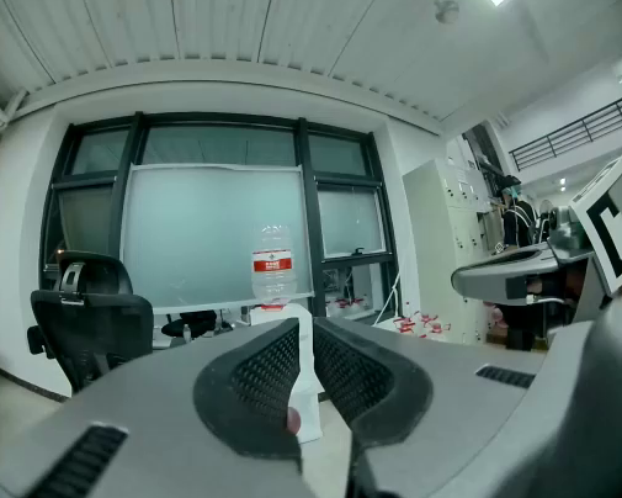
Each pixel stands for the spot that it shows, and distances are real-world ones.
Between point (159, 205) and point (386, 314), what's the distance? Roughly is fine. Use a full sentence. Answer: Point (386, 314) lies at a distance from point (159, 205) of about 2.4 m.
So how far away from us is the bottle at (271, 265) in this picture? Roughly is fine. Use a full sentence. Answer: The distance between the lens and the bottle at (271, 265) is 0.9 m.
How far back from the lens is point (377, 127)? Roughly is fine. Use a full sentence. Answer: Judging by eye, point (377, 127) is 1.9 m from the camera.
Quick one: depth of point (159, 205)? Roughly is fine. Use a full sentence. Answer: Point (159, 205) lies at roughly 1.2 m from the camera.
